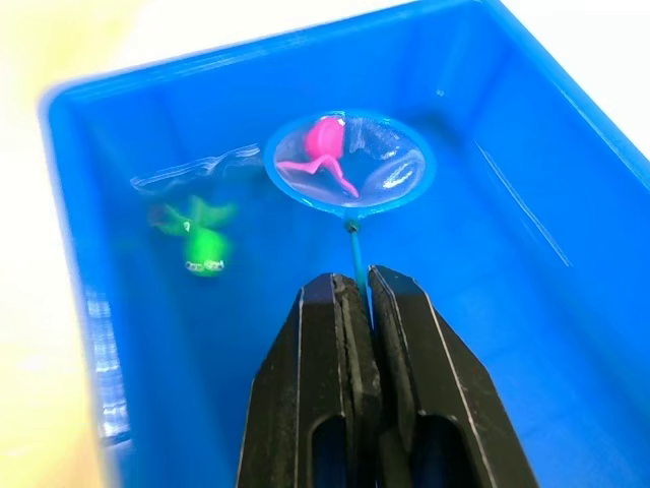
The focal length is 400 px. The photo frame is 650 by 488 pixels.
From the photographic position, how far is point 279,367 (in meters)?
0.06

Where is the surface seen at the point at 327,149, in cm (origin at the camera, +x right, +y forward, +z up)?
(0.1, 17.0, 4.0)

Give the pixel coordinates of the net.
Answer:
[350,164]

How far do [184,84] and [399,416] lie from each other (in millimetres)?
154

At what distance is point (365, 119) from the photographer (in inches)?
6.80

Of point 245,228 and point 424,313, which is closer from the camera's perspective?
point 424,313

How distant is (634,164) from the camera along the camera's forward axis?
14.0cm

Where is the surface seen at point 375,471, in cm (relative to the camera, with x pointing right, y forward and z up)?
(0.8, 6.0, -3.5)

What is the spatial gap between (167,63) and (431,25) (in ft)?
0.39

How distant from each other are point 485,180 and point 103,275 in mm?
178

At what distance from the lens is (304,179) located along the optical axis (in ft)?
0.54

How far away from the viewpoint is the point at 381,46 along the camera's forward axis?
0.597 feet

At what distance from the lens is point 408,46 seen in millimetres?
187

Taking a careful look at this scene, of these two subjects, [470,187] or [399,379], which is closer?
[399,379]

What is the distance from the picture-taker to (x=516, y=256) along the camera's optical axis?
0.19m

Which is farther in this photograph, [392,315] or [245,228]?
[245,228]

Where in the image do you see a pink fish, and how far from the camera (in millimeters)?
(323, 142), 170 millimeters

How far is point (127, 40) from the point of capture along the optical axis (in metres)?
0.27
